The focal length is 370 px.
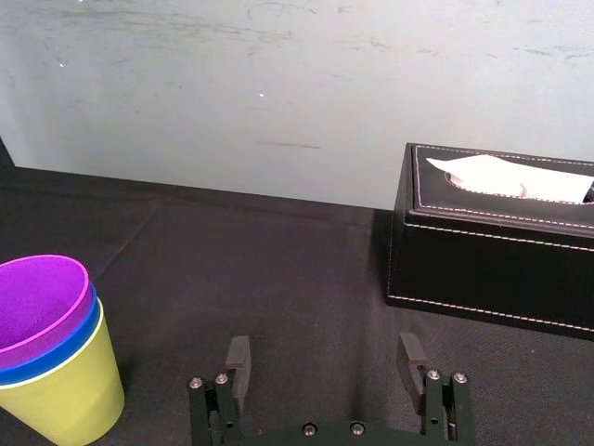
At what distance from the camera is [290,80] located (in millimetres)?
620

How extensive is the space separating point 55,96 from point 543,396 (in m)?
0.916

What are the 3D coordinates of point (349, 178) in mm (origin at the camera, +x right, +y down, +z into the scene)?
(94, -96, 702)

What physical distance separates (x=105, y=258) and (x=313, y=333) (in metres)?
0.218

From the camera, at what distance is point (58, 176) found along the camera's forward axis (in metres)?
0.487

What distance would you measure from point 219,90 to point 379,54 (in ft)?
0.935

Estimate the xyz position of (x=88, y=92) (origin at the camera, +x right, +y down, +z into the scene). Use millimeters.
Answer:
(-420, -270, 718)

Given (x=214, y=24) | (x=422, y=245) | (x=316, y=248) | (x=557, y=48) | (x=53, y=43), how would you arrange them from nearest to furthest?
(x=422, y=245) → (x=316, y=248) → (x=557, y=48) → (x=214, y=24) → (x=53, y=43)

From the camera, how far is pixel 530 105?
558mm

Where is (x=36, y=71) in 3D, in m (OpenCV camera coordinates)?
(-0.522, -0.312, 0.717)

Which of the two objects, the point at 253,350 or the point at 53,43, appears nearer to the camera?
the point at 253,350

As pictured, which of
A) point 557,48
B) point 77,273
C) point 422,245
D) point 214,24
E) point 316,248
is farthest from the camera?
point 214,24

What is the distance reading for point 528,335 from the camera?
288mm

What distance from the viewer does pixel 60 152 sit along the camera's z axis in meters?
0.823

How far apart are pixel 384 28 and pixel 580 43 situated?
0.268m

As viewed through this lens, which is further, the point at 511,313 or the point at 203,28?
the point at 203,28

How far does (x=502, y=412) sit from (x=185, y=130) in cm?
68.0

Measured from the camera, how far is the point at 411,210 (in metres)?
0.257

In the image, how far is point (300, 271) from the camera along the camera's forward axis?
343 millimetres

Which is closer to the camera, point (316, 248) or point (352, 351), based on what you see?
point (352, 351)

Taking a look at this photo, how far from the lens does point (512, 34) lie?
0.512 meters

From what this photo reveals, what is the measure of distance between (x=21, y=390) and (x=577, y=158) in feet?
2.434

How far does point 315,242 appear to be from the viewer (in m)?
0.379
